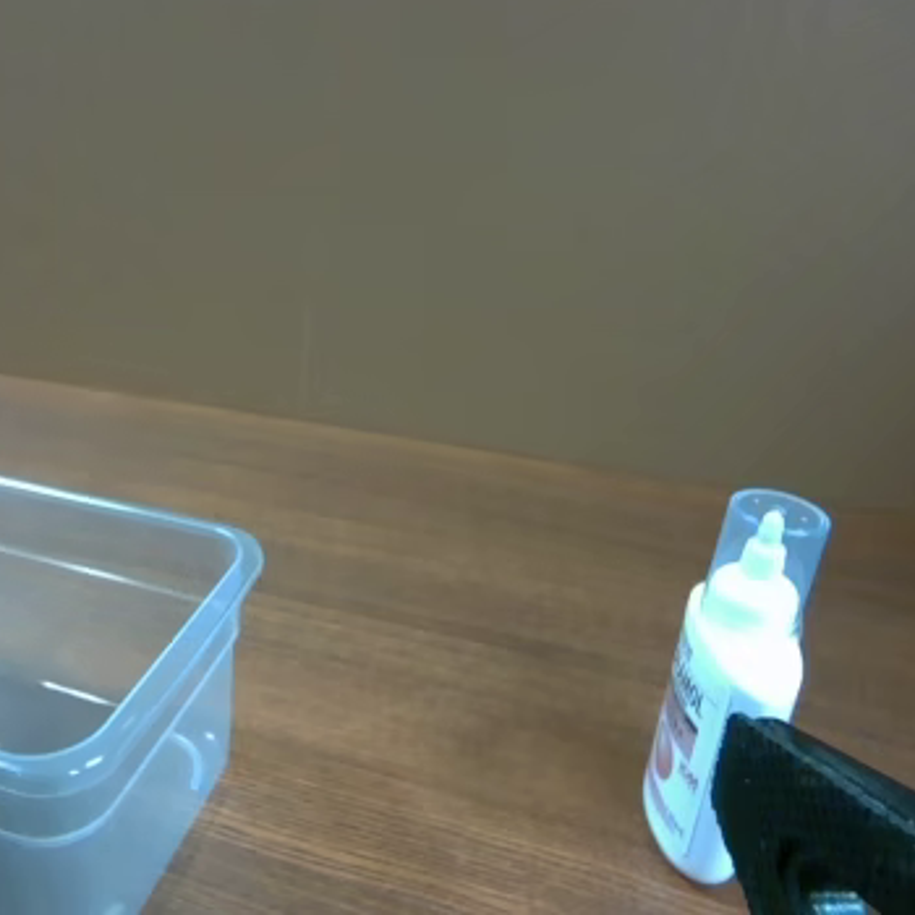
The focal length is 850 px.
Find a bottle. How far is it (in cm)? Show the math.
Position in the image: (738, 667)
Endpoints: (673, 671), (795, 701)
Apparent span = √((795 − 673)² + (701 − 671)²) = 126 px
Actual span ≈ 4.0 cm
Depth = focal length × actual span / apparent span = 850 × 4.0 / 126 = 27.0 cm
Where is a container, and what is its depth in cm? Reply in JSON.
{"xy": [45, 599], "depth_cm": 35.5}
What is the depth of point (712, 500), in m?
0.579
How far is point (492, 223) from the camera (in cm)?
57.3
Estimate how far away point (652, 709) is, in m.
0.385
